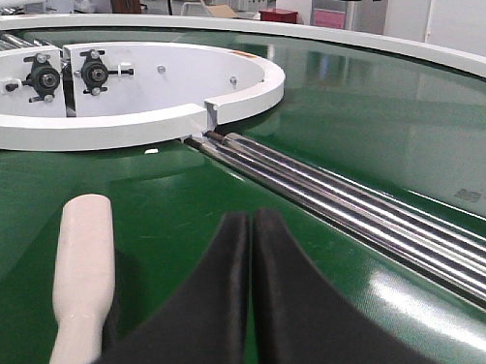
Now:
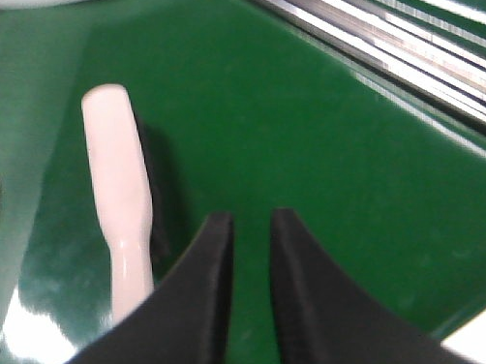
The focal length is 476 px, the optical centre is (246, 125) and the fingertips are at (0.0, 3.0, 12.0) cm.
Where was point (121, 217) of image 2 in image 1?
[79, 292]
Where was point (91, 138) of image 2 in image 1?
[65, 231]
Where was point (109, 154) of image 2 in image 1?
[80, 244]
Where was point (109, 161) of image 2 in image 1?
[79, 249]
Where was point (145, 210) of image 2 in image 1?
[106, 292]
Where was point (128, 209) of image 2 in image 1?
[88, 286]
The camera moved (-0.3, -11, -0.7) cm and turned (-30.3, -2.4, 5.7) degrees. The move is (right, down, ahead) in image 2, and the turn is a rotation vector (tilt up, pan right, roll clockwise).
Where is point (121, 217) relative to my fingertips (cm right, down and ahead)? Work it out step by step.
Same point in image 1: (79, 292)
Lens distortion: small
Corrected for the turn = (79, 292) rotated by (30.3, 2.4, -5.7) degrees = (113, 47)
Shift in y = 47 - 217 = -170 px
Pixels from centre = 47 - 125 = -78 px
Depth = (focal length · move down - pixels from centre · move ahead) / shift = (476 · (-11) - (-78) · (-0.7)) / (-170) = (-5236 - 54.6) / (-170) = -5290.6 / (-170) = 31.1 cm
Right of the camera = (x - centre x) · depth / focal length = (121 - 246) · 31.1 / 476 = -8.2 cm
Down from the camera = (y - centre y) · depth / focal length = (217 - 125) · 31.1 / 476 = 6.0 cm
Offset = (right, down, depth) - fingertips = (-8.2, 6.0, 31.1) - (0.0, 3.0, 12.0) = (-8.2, 3.0, 19.1) cm
Between the fingers? no
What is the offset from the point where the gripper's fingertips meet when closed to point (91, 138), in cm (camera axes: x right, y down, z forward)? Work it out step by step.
Same point in image 1: (65, 231)
Lens distortion: small
Corrected for the turn = (65, 231) rotated by (30.3, 2.4, -5.7) degrees = (84, -10)
Shift in y = -10 - 138 = -148 px
Pixels from centre = -10 - 125 = -135 px
Depth = (focal length · move down - pixels from centre · move ahead) / shift = (476 · (-11) - (-135) · (-0.7)) / (-148) = (-5236 - 94.5) / (-148) = -5330.5 / (-148) = 36.0 cm
Right of the camera = (x - centre x) · depth / focal length = (91 - 246) · 36.0 / 476 = -11.7 cm
Down from the camera = (y - centre y) · depth / focal length = (138 - 125) · 36.0 / 476 = 1.0 cm
Offset = (right, down, depth) - fingertips = (-11.7, 1.0, 36.0) - (0.0, 3.0, 12.0) = (-11.7, -2.0, 24.0) cm
Between the fingers? no
